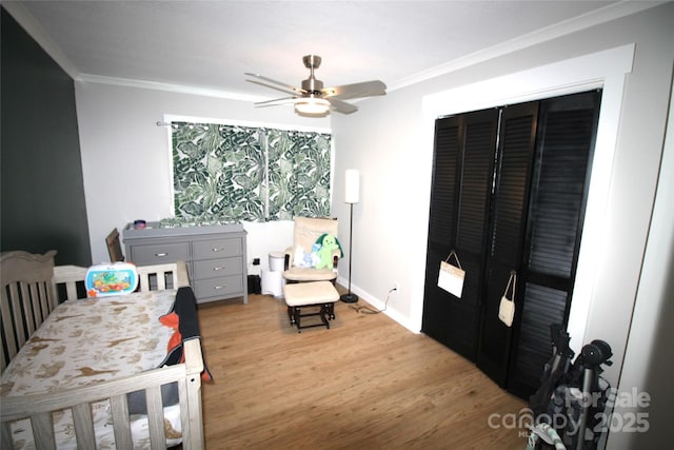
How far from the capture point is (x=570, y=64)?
1.81 meters

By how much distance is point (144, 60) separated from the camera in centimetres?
264

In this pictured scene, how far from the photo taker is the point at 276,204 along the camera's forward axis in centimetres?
411

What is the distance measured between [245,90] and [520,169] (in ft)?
9.81

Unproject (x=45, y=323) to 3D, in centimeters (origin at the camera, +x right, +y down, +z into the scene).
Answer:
(-176, 59, 185)

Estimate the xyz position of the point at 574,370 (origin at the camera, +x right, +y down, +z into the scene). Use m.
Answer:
(1.22, 0.74, 1.57)

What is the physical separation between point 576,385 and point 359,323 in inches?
79.7

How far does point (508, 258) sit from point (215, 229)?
2.90 m

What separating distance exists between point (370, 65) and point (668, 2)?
5.74ft

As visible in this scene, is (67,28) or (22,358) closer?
(22,358)

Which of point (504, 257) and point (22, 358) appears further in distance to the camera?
point (504, 257)

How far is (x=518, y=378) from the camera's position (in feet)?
7.29

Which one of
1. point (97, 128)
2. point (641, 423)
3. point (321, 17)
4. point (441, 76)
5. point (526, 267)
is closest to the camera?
point (641, 423)

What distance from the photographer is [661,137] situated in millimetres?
1476

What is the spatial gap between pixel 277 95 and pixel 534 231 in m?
3.17

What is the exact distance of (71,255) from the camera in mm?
2650

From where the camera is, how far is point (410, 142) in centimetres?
300

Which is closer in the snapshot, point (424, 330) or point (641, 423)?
point (641, 423)

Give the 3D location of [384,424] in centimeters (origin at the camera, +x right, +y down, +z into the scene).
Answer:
(31, 129, 198)

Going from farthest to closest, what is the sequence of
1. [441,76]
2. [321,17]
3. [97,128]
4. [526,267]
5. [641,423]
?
[97,128], [441,76], [526,267], [321,17], [641,423]

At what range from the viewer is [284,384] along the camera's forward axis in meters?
2.33

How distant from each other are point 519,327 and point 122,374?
7.98 feet

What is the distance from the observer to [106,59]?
8.66 feet
